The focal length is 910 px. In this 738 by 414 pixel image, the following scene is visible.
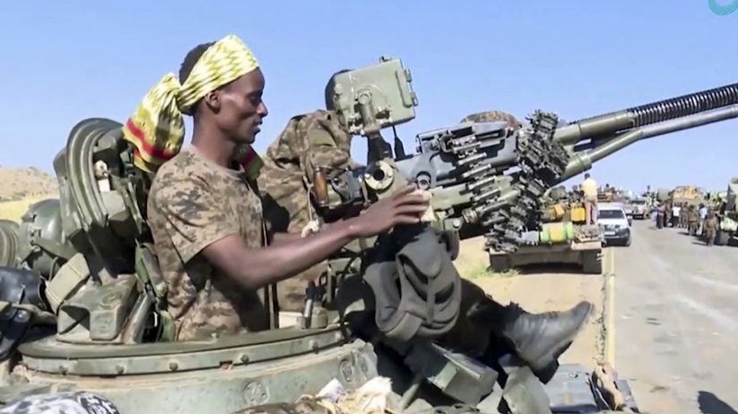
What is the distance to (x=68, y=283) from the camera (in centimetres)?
374

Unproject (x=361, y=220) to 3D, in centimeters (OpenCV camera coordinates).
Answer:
(-2, 4, 289)

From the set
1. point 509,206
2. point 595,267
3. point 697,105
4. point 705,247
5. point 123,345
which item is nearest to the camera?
point 123,345

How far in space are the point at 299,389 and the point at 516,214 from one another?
1204 millimetres

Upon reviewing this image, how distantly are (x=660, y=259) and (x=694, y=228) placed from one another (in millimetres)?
14717

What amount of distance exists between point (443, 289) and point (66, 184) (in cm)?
144

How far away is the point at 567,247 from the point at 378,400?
62.9 feet

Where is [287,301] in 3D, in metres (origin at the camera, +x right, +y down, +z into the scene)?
(-0.35, 0.42, 4.00)

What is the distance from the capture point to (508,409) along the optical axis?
143 inches

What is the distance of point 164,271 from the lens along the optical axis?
3.11 m

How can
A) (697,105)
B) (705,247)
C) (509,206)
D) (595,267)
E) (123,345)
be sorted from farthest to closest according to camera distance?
(705,247), (595,267), (697,105), (509,206), (123,345)

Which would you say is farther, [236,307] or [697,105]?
[697,105]

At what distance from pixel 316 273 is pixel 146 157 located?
3.16ft

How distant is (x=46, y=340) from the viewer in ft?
10.5

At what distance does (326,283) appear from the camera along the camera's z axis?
12.3 feet

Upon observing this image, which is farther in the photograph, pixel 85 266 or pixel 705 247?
pixel 705 247

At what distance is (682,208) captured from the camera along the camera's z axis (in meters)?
47.3

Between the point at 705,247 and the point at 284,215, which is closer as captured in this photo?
the point at 284,215

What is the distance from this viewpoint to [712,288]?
20127 millimetres

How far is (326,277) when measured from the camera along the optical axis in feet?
12.4

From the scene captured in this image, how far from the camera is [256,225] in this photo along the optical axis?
3.22 metres

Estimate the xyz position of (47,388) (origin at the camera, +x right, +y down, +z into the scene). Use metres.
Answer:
(-1.01, 0.57, 2.88)

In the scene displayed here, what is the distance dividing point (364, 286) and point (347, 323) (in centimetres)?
16
